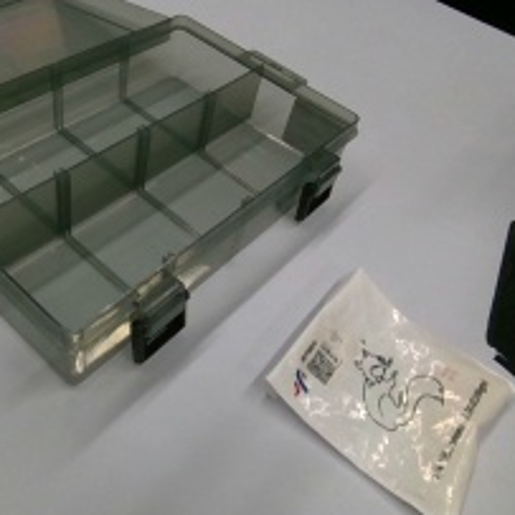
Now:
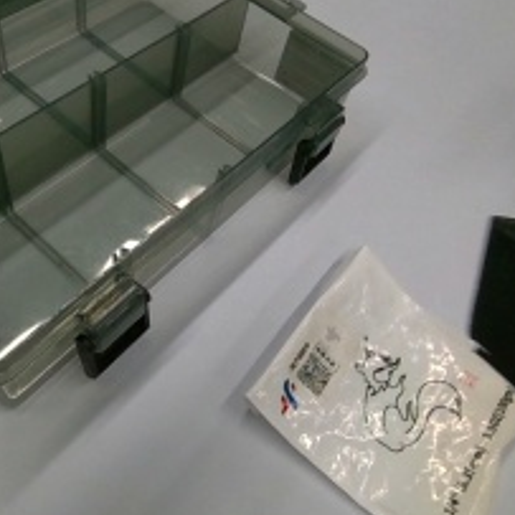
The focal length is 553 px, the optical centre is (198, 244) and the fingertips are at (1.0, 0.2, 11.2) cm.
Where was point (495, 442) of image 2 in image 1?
[472, 425]
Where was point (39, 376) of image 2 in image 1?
[100, 354]
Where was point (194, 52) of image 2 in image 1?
[216, 115]
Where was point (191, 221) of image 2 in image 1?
[220, 239]
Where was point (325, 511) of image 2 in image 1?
[334, 476]
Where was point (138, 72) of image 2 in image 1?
[169, 131]
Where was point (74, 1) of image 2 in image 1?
[118, 74]
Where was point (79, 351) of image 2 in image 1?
[132, 336]
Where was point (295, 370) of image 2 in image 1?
[305, 362]
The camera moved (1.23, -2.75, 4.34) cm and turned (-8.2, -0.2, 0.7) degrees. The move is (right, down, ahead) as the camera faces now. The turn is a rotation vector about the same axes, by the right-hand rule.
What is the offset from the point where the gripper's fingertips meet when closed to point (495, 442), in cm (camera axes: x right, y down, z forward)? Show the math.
Same point in image 1: (472, 425)
Lens distortion: small
With the camera's turn undone = (472, 425) rotated by (8.2, 0.2, -0.7) degrees = (466, 338)
Shift in y = 338 - 442 = -104 px
Pixels from centre = 338 - 244 = 94 px
Depth = (focal length * move down - pixels from centre * move ahead) / shift = (553 * (-2.75) - 94 * 4.34) / (-104) = (-1520.75 - 407.96) / (-104) = -1928.71 / (-104) = 18.5 cm
Right of the camera ≈ 10.0 cm
Down from the camera ≈ 6.8 cm
Offset = (right, down, depth) - fingertips = (10.0, 6.8, 18.5) - (1.0, 0.2, 11.2) = (9.0, 6.6, 7.3) cm
Would the fingertips close on that exact spot? no
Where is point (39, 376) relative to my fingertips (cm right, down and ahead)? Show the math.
Same point in image 1: (100, 354)
Lens distortion: small
With the camera's turn undone = (100, 354) rotated by (8.2, 0.2, -0.7) degrees = (105, 275)
Shift in y = 275 - 376 = -101 px
Pixels from centre = 275 - 244 = 31 px
Depth = (focal length * move down - pixels from centre * move ahead) / shift = (553 * (-2.75) - 31 * 4.34) / (-101) = (-1520.75 - 134.54) / (-101) = -1655.29 / (-101) = 16.4 cm
Right of the camera = (x - centre x) * depth / focal length = (39 - 198) * 16.4 / 553 = -4.7 cm
Down from the camera = (y - centre y) * depth / focal length = (376 - 244) * 16.4 / 553 = 3.9 cm
Offset = (right, down, depth) - fingertips = (-4.7, 3.9, 16.4) - (1.0, 0.2, 11.2) = (-5.7, 3.7, 5.2) cm
Would the fingertips close on that exact spot? no
